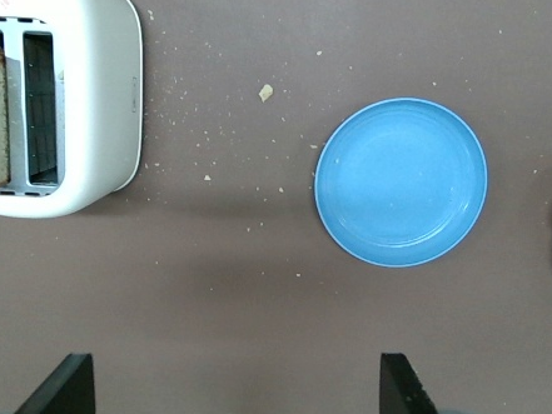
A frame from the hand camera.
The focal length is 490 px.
Query: depth of the surface at 472,210
Result: 22.4 inches
Query: depth of the surface at 403,200
Result: 22.9 inches
Query: depth of the surface at 217,154
Result: 22.5 inches
Query: depth of the surface at 212,146
Result: 22.4 inches
Query: depth of the surface at 3,299
Result: 24.2 inches
Query: depth of the surface at 165,56
Result: 21.4 inches
